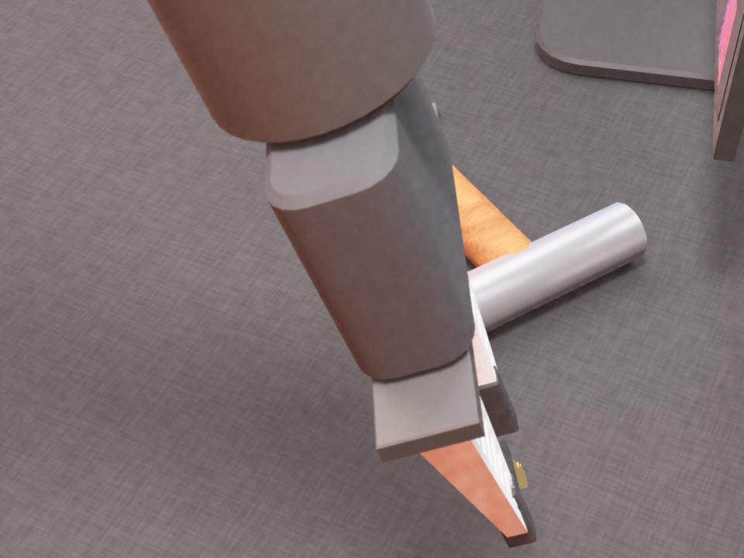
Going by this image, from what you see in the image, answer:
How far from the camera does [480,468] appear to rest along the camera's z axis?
1.017 ft

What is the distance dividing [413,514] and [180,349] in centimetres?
12.6

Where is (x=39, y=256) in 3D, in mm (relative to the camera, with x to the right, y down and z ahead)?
(-150, -10, 574)

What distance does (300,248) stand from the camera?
0.26m

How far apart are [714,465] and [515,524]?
0.17 meters

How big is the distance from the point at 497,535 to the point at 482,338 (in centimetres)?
12.7

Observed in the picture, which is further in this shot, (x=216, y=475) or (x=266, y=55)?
(x=216, y=475)

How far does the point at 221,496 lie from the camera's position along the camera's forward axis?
19.04 inches

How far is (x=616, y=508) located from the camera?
1.573 ft

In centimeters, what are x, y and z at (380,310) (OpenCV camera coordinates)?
(0.2, 0.7, 27.3)

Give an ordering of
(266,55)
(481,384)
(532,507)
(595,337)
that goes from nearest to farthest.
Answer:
1. (266,55)
2. (481,384)
3. (532,507)
4. (595,337)

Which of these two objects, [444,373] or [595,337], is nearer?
[444,373]

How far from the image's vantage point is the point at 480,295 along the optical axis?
0.52 metres

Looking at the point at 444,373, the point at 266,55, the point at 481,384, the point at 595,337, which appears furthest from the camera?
the point at 595,337

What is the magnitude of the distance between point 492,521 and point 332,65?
15.2 cm

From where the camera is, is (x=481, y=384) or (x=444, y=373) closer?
(x=444, y=373)

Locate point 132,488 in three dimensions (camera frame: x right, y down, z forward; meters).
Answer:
(-0.091, 0.080, 0.486)

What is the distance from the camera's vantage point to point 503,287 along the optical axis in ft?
1.73

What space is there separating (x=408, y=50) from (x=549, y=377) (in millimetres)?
287

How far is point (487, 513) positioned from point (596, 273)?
22.6 centimetres

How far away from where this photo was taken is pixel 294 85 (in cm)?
25.0

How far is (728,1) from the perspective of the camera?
1.638ft

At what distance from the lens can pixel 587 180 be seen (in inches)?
23.96
